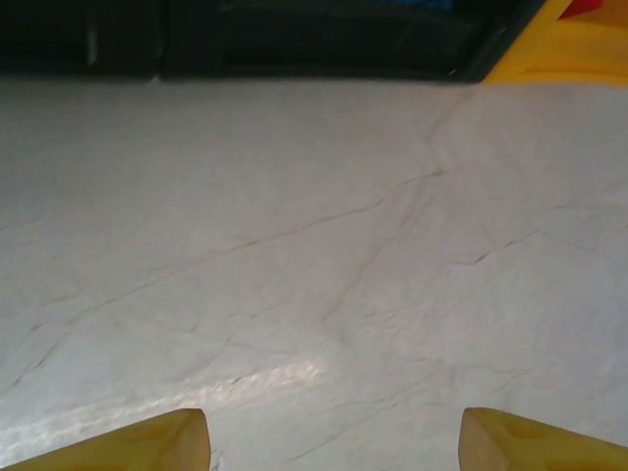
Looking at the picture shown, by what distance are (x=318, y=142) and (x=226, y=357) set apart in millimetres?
91

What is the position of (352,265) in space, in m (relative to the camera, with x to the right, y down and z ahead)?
(0.017, 0.013, 0.204)

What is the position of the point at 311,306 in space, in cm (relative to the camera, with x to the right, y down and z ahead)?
(-0.1, 3.0, 19.7)

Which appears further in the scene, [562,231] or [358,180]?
[562,231]

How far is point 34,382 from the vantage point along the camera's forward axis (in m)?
0.152

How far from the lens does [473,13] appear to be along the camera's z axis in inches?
6.70

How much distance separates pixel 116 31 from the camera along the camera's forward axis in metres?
0.113

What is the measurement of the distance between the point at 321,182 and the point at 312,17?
0.072 m

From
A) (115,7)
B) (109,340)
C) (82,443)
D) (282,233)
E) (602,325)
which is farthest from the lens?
(602,325)

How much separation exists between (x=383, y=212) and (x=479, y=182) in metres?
0.059

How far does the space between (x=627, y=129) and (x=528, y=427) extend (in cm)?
28.3

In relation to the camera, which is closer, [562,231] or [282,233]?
[282,233]

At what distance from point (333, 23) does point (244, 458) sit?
166 mm

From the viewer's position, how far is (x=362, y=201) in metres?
0.202

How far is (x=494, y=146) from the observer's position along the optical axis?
0.774 ft

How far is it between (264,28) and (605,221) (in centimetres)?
26.2

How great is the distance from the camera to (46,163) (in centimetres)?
14.6

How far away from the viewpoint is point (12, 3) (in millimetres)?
103

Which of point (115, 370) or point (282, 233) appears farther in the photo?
point (282, 233)

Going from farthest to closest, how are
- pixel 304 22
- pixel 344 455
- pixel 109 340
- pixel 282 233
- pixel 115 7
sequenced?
1. pixel 344 455
2. pixel 282 233
3. pixel 109 340
4. pixel 304 22
5. pixel 115 7

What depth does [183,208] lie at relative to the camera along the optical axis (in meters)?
0.167

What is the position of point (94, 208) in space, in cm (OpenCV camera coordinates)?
(-7.0, -0.8, 15.4)

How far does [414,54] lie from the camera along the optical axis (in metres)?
0.158
